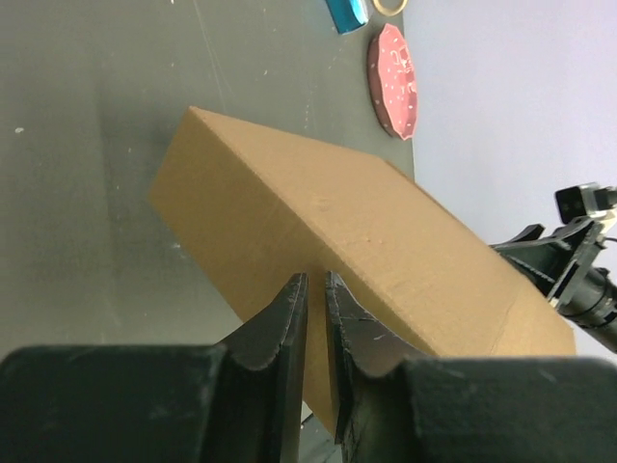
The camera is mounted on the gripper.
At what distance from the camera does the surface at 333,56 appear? Approximately 503 mm.
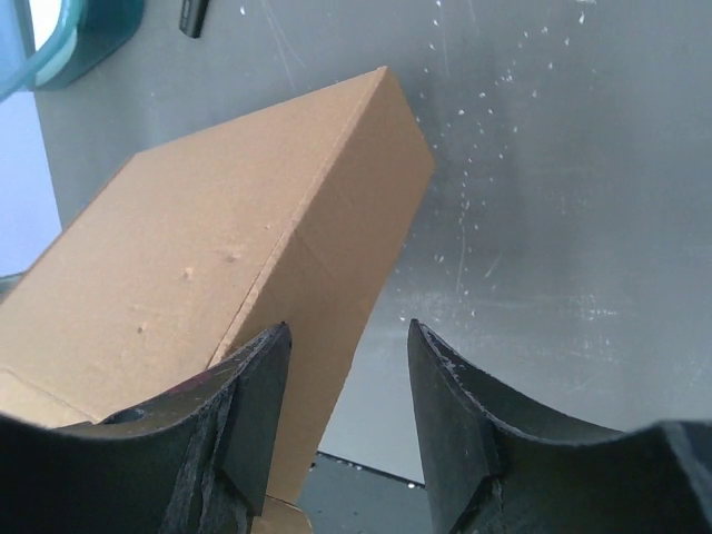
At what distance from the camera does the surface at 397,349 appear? Approximately 333 mm.
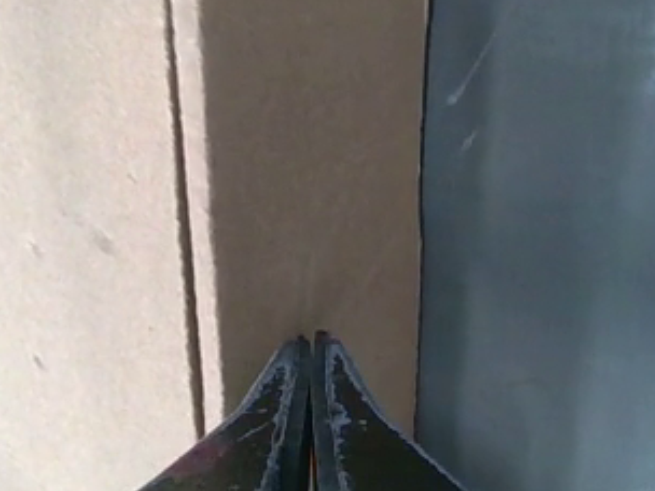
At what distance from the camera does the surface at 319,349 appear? Approximately 137 mm.
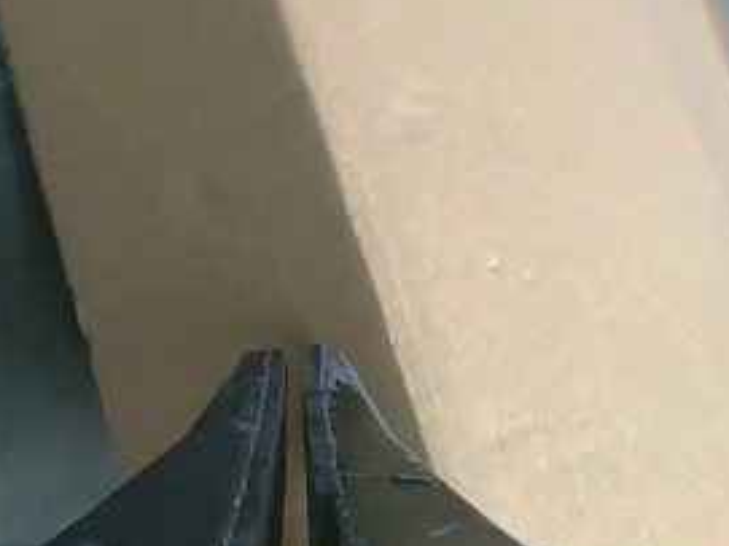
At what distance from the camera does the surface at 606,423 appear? Approximately 200 mm.
